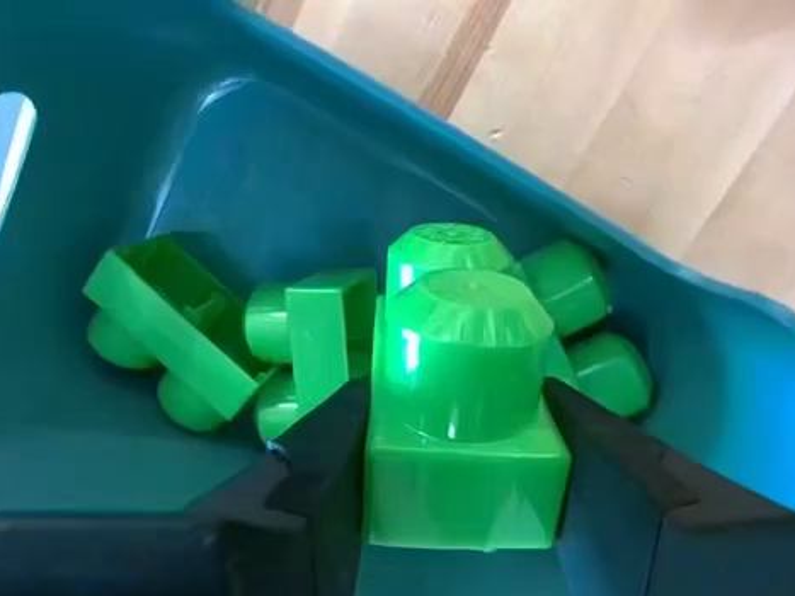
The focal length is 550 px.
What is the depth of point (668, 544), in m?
0.060
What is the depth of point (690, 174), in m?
0.170
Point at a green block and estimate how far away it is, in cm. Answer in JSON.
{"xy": [165, 324], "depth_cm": 17.4}
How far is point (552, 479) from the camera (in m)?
0.083
